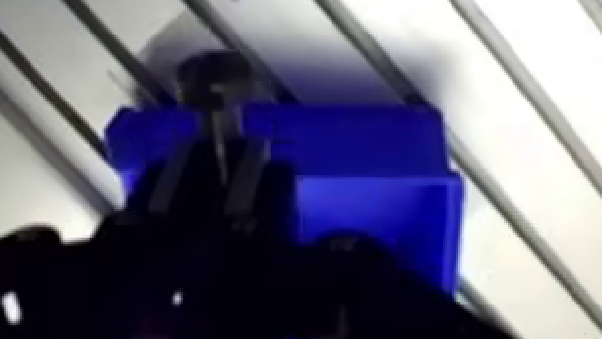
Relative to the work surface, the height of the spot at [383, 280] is 10 inches.
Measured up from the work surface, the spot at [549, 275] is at 0 inches.
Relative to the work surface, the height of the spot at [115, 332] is 10 inches.
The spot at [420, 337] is 10 inches above the work surface.
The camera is 13 inches above the work surface.
